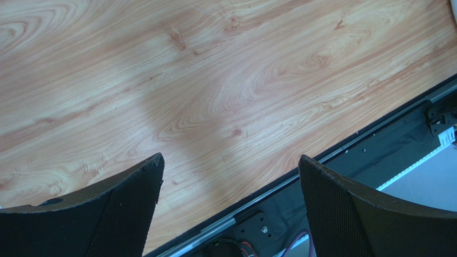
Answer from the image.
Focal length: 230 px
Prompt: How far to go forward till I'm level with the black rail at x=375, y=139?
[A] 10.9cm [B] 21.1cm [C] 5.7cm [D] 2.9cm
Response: [B] 21.1cm

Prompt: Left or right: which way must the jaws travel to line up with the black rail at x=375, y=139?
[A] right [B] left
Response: [A] right

